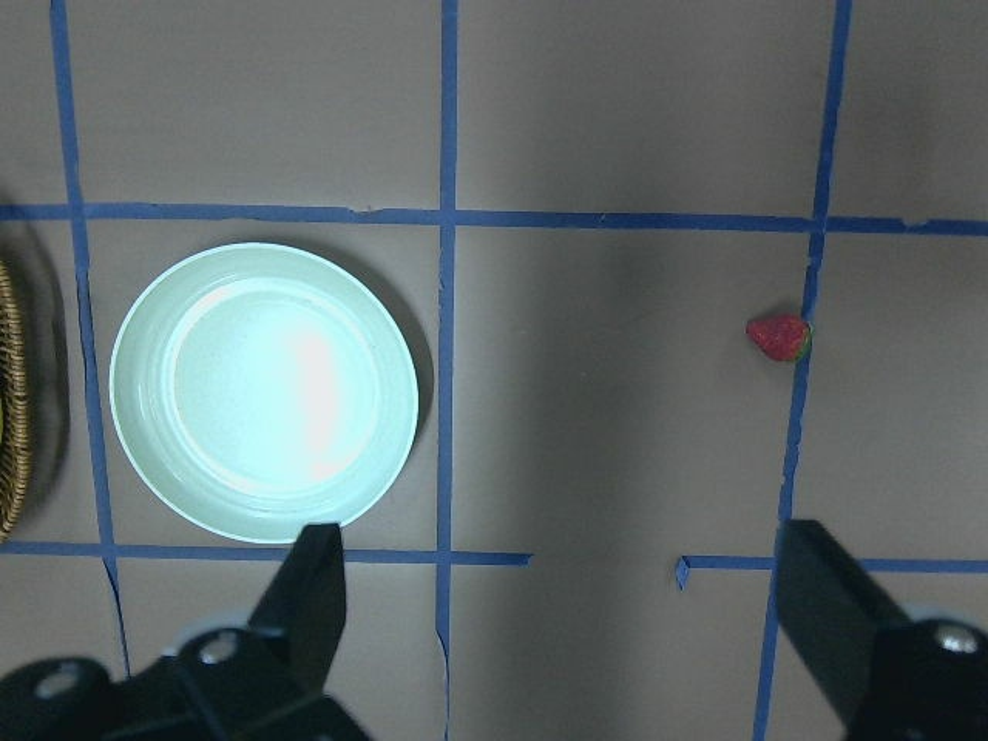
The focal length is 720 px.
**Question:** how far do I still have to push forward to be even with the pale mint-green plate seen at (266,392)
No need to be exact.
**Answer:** Approx. 0.32 m.

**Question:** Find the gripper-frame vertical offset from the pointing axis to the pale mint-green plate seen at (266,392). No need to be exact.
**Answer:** 0.05 m down.

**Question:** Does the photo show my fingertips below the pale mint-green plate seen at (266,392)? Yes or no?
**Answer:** Yes.

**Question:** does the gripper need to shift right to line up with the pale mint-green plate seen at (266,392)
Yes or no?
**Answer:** no

